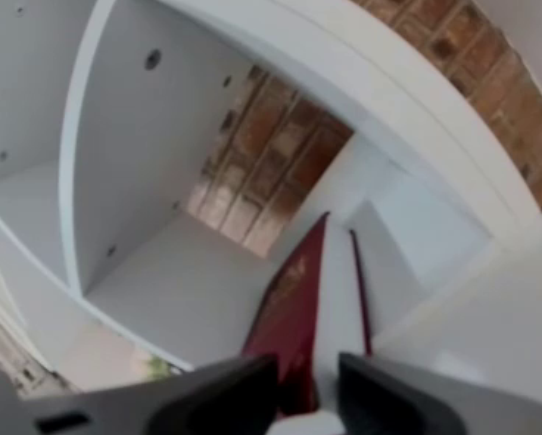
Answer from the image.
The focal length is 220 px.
Q1. Is the surface at (252, 205) nearer the camera than the surface at (444, 154), or is it the reverse?
A1. The surface at (444, 154)

Q2. Work out how far the surface at (292, 164) is from the camera's viewpoint. Report lengths in cm.
A2. Roughly 41 cm

Q3. Looking at this photo, what's the depth of the surface at (321, 192) in cm?
A3. Roughly 33 cm

Q4. How far is it from the surface at (252, 205) over to the surface at (395, 112) in cm?
A4. Roughly 39 cm

Q5. How far does the camera sit from the surface at (246, 211) in cm?
A5. Roughly 47 cm

Q6. Which lies at a shorter distance from the camera: the surface at (127, 204) or the surface at (395, 112)?
A6. The surface at (395, 112)

